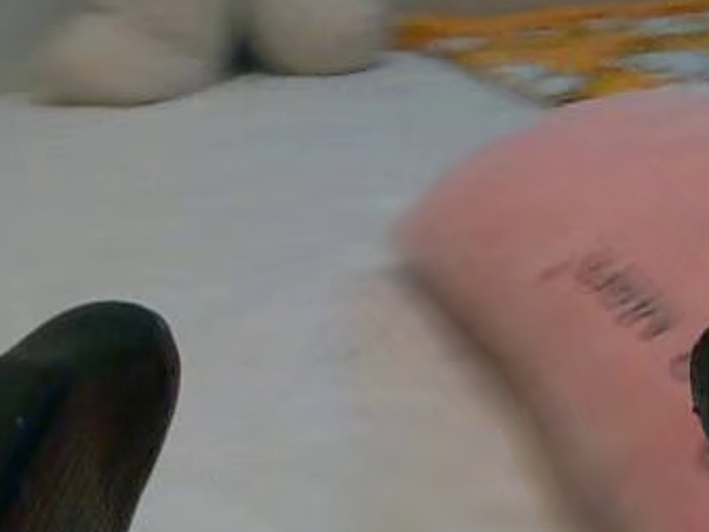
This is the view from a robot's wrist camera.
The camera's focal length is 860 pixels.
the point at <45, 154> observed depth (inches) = 35.4
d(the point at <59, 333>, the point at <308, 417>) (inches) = 14.2
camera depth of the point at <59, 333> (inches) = 3.4
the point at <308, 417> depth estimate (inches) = 17.3
